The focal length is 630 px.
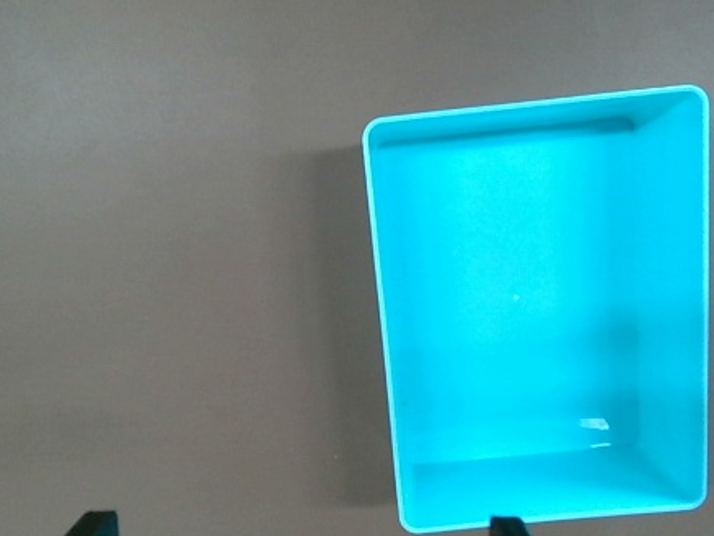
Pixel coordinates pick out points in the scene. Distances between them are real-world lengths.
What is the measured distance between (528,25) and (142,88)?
0.330 metres

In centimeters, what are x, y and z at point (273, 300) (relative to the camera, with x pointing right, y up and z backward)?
(-7.6, -3.0, -56.7)

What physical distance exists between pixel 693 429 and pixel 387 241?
0.935ft

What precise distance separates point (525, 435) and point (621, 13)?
0.374m

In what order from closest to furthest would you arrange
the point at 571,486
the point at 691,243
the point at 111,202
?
the point at 691,243 < the point at 571,486 < the point at 111,202

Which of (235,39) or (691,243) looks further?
(235,39)

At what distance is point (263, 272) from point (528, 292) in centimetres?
23.7

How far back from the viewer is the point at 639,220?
0.543 metres

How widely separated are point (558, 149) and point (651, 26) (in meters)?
0.123

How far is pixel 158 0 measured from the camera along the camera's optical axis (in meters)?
0.535

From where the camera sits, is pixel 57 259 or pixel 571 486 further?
pixel 57 259

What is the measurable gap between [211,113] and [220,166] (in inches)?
1.81

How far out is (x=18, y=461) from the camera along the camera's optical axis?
591 millimetres

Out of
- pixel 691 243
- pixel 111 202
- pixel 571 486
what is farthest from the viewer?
pixel 111 202

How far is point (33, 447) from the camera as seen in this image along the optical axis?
1.933 ft

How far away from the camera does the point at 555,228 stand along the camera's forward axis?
1.818 feet

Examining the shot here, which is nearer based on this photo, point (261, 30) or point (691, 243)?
point (691, 243)

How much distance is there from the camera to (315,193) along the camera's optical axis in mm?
554

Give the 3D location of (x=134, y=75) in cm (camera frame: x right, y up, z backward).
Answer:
(-19.0, 16.4, -54.4)

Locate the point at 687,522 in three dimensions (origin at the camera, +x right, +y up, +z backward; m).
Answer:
(0.316, -0.243, -0.589)

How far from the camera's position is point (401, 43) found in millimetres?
537

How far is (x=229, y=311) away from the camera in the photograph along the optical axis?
1.867ft

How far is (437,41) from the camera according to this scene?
21.12 inches
